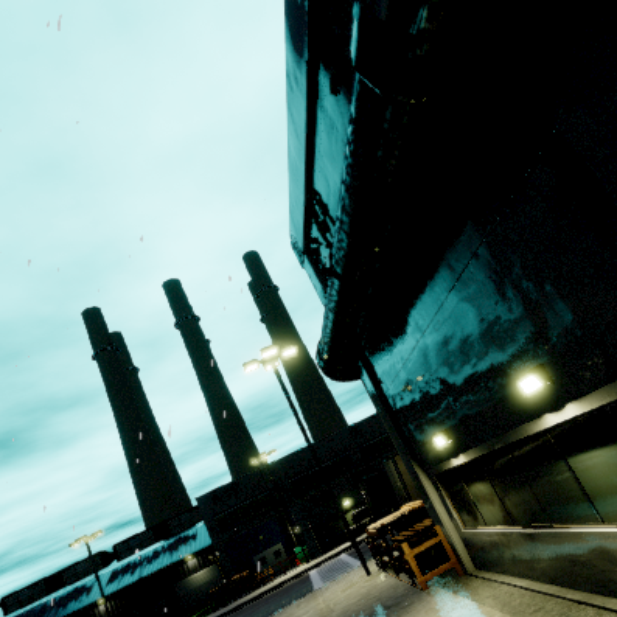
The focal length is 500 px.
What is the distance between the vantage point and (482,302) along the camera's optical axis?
23.0 ft

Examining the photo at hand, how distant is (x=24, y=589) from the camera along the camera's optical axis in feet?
182

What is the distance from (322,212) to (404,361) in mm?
4356

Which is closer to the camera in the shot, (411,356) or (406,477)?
(411,356)

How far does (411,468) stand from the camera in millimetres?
13151

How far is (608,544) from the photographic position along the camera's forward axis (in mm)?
6105

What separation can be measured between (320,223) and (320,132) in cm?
275

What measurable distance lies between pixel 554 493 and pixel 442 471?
15.1ft

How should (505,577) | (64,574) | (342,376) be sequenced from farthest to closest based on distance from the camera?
(64,574)
(342,376)
(505,577)

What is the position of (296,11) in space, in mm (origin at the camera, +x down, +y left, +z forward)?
(-5092, 144, 9041)

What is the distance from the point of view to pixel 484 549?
10662mm

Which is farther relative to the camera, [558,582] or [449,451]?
[449,451]

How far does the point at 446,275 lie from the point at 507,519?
518cm

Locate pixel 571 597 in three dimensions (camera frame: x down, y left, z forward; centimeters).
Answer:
(456, -416, 718)

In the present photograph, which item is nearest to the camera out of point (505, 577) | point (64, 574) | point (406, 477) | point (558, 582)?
point (558, 582)

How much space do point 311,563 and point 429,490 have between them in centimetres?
3063

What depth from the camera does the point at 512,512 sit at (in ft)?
29.1

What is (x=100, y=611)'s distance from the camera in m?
52.0

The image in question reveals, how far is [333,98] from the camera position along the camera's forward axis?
9532 mm

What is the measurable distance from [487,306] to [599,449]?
2.37 metres

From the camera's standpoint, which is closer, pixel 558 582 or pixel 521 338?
pixel 521 338

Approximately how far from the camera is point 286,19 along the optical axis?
31.5 ft

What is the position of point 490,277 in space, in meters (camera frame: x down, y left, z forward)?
(-0.41, -2.50, 6.60)
